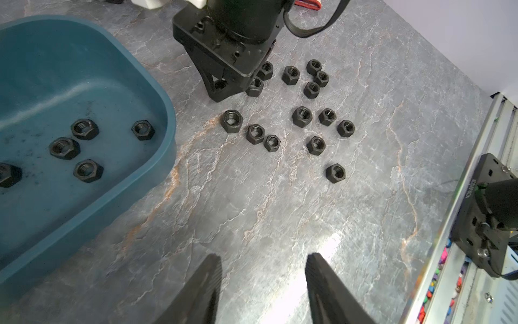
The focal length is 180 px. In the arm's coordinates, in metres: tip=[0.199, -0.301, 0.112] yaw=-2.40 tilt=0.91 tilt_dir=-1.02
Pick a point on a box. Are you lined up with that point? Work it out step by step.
Box: at (84, 70)
Where the gripper would land if lowered straight down: (238, 254)
Gap right in the picture ≈ -0.171 m
Gap up in the picture ≈ 0.165 m
Picture right, in the arm's axes = (cos(yaw), sin(yaw)) = (cos(-2.40), sin(-2.40)) = (-0.737, -0.675)
Picture up, in the arm's axes = (-sin(yaw), cos(yaw)) = (0.675, -0.737)
Move = gap right * picture right + gap up * picture up = -0.171 * (-0.737, -0.675) + 0.165 * (0.675, -0.737) = (0.237, -0.006) m
Target = tip + move = (0.199, -0.301) + (0.237, -0.006) = (0.436, -0.307) m
Length of the move = sqrt(0.237^2 + (-0.006)^2) = 0.237 m
Lined up (within 0.02 m)? 0.237 >= 0.02, so no
